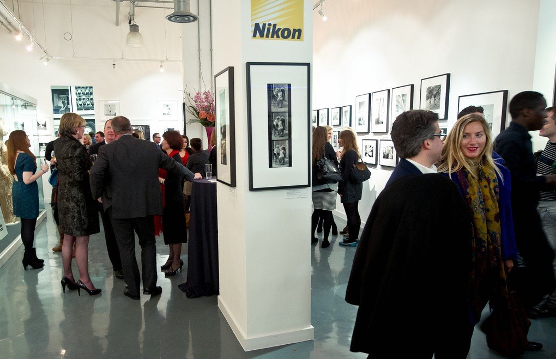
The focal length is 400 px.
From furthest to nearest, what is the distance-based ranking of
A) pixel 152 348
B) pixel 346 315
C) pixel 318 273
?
1. pixel 318 273
2. pixel 346 315
3. pixel 152 348

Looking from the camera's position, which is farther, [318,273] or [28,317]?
[318,273]

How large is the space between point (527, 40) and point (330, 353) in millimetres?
3234

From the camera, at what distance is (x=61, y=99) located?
397 inches

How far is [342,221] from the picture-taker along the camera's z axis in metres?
7.63

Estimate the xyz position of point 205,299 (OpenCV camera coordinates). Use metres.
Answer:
(-0.71, 1.17, 3.83)

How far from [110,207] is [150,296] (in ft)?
3.19

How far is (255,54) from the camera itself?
2727 mm

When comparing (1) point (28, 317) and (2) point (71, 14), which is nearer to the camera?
(1) point (28, 317)

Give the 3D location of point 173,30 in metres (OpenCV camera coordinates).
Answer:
(-2.86, -4.03, 11.03)

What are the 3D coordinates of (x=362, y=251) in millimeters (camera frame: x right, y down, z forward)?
(419, 372, 2100)

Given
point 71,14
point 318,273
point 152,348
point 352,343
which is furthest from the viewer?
point 71,14

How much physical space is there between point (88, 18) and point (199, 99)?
588 centimetres

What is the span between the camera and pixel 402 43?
5.86 metres

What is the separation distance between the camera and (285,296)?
118 inches

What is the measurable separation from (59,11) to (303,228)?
1007cm

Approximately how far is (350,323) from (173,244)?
7.35 feet

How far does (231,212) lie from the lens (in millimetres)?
3140

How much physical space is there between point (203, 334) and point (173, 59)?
949cm

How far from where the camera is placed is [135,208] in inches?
142

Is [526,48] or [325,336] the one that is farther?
[526,48]

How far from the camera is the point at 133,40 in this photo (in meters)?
8.26

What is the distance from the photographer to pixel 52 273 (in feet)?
14.6
